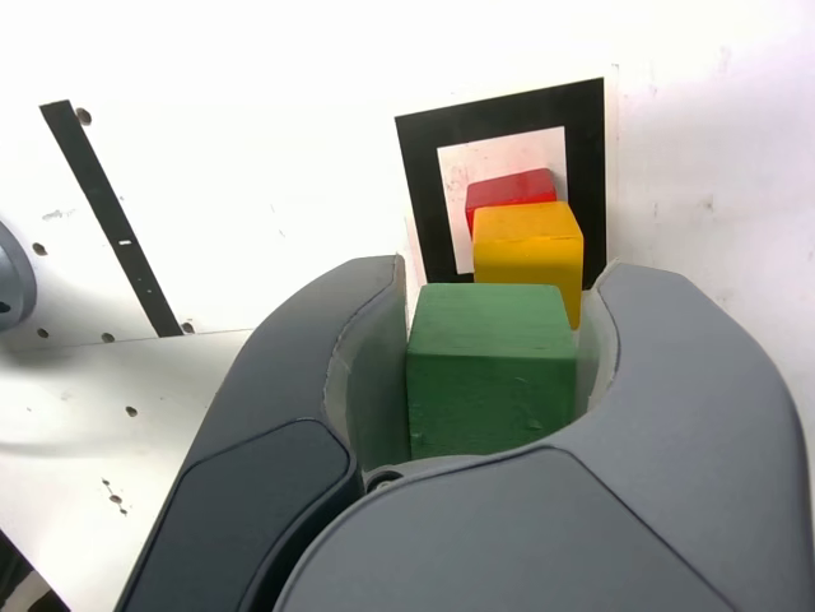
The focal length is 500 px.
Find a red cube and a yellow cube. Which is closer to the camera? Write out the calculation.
Red cube: pixel (508, 194), depth: about 22.5 cm
Yellow cube: pixel (527, 251), depth: about 18.5 cm
Compare the depths: 18.5 < 22.5
Closer to the camera: yellow cube
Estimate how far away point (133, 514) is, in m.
0.442
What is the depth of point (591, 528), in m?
0.053
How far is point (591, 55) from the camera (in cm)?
21.8
